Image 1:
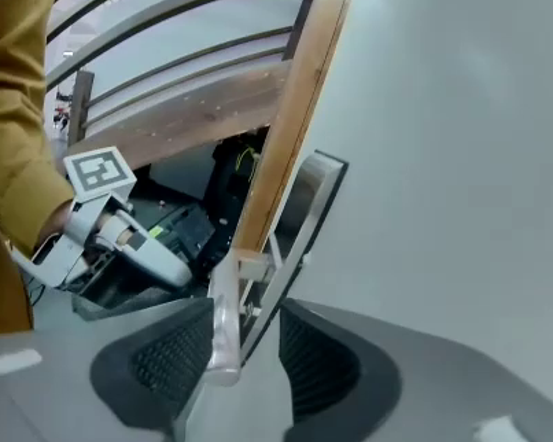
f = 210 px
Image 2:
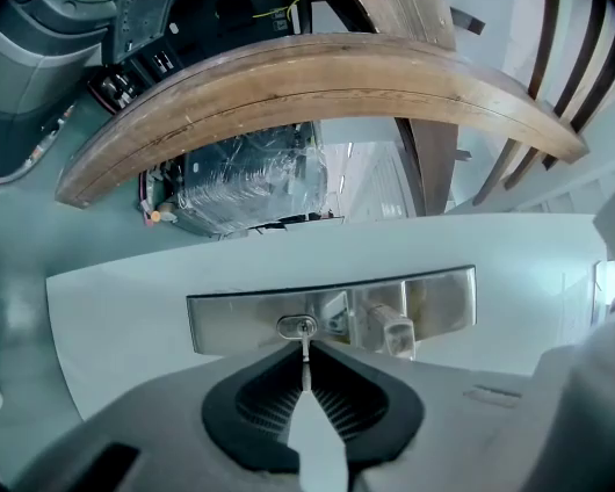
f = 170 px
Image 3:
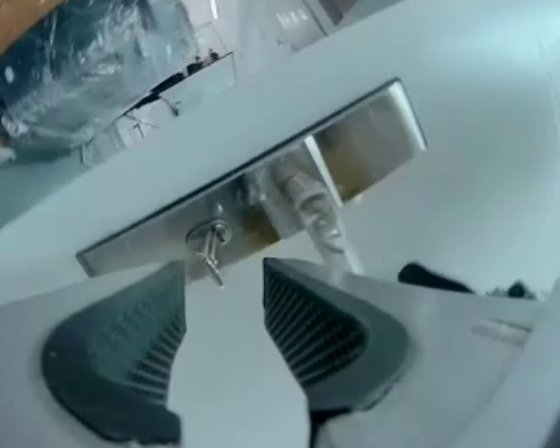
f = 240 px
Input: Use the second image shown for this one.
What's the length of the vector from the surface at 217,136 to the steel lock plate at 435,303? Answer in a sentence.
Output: The real-world distance between the surface at 217,136 and the steel lock plate at 435,303 is approximately 55.3 centimeters.
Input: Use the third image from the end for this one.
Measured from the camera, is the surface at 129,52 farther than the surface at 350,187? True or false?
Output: True.
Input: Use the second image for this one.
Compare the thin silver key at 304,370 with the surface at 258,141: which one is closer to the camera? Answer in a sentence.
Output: Between the thin silver key at 304,370 and the surface at 258,141, the one closer to the camera is the thin silver key at 304,370.
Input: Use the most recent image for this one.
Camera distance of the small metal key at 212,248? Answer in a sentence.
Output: The small metal key at 212,248 has a depth from the camera of 18.8 centimeters.
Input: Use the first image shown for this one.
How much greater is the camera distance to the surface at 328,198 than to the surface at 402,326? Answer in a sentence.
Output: The front-to-back separation from the surface at 402,326 back to the surface at 328,198 is 8.4 centimeters.
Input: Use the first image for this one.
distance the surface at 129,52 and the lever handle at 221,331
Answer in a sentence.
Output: As the crow flies, the surface at 129,52 to the lever handle at 221,331 is 262.7 centimeters.
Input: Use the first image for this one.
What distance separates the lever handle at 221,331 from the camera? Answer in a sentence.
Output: The distance between the lens and the lever handle at 221,331 is 13.7 centimeters.
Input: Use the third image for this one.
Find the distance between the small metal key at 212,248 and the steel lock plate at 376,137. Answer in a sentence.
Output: A string stretched from the small metal key at 212,248 to the steel lock plate at 376,137 would measure 15.6 centimeters.
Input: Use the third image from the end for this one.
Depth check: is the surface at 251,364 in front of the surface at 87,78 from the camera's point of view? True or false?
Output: True.
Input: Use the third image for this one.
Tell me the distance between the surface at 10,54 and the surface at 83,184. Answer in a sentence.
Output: From the surface at 10,54 to the surface at 83,184 it is 104.7 centimeters.
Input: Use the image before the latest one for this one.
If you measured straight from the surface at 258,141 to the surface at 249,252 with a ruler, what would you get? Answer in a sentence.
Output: In the real scene, the surface at 258,141 and the surface at 249,252 are separated by 88.4 centimeters, point to point.
